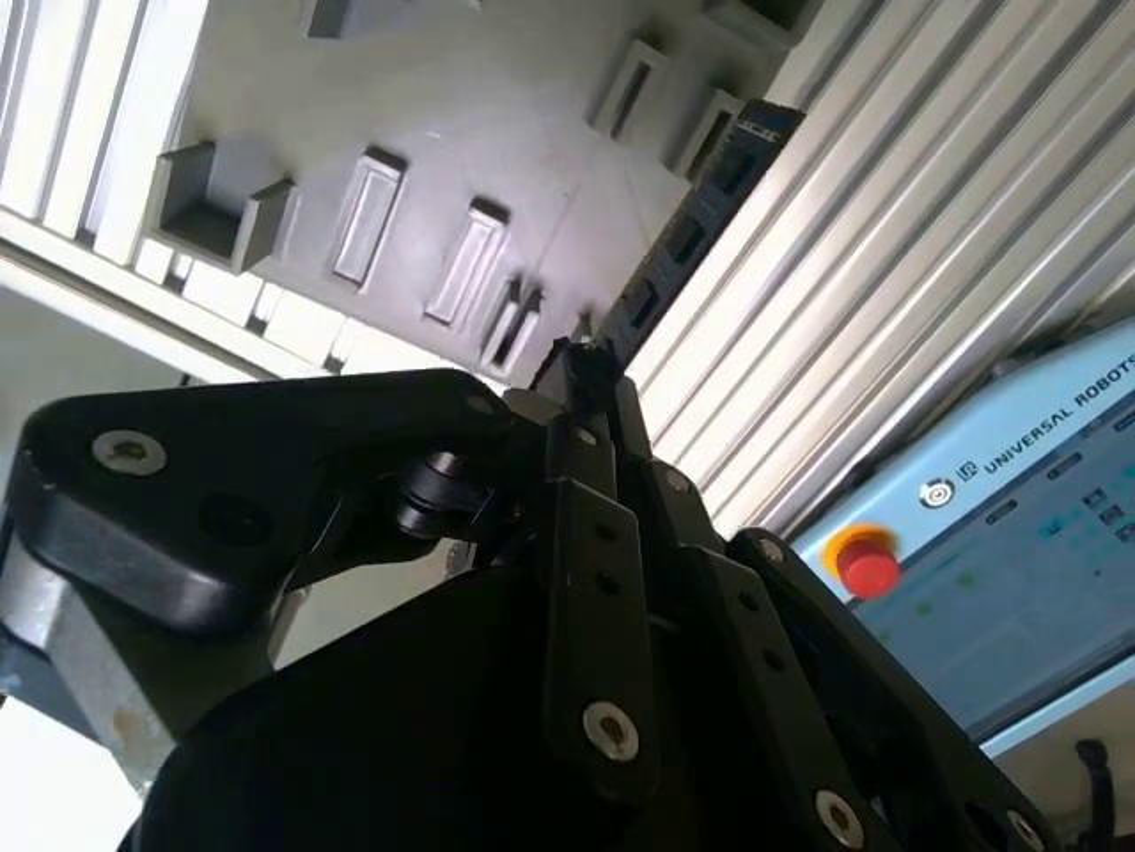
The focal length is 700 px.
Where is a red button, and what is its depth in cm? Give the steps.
Location: (869, 568)
Endpoints: (845, 547), (889, 591)
Span in the image = √((889 - 845)² + (591 - 547)²) = 62 px
Real span ≈ 3.0 cm
Depth = focal length · real span / span in the image = 700 · 3.0 / 62 = 33.9 cm
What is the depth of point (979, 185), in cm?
30.6
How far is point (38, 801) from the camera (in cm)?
50.7
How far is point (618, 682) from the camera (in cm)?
6.9
